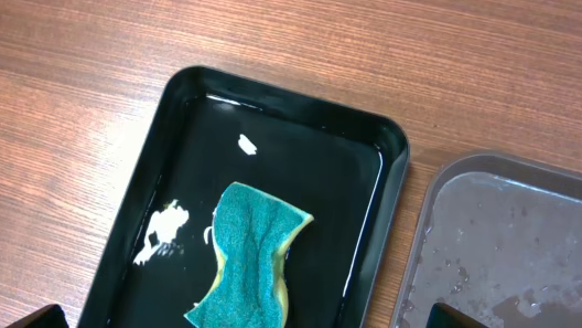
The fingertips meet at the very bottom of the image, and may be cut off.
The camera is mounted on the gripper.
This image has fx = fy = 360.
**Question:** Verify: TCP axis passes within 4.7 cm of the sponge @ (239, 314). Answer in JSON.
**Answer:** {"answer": false}

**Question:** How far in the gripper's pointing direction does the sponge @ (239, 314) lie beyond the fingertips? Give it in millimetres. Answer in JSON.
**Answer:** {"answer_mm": 121}

